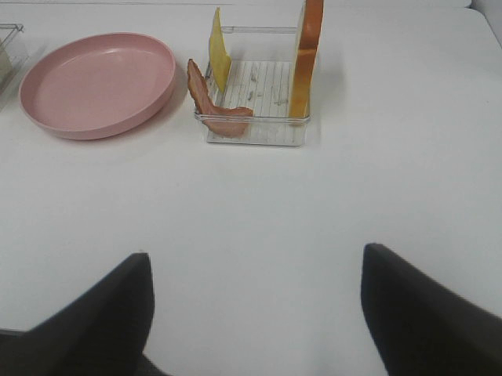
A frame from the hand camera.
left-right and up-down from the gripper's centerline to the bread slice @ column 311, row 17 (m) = 0.071 to the right, 0.078 up
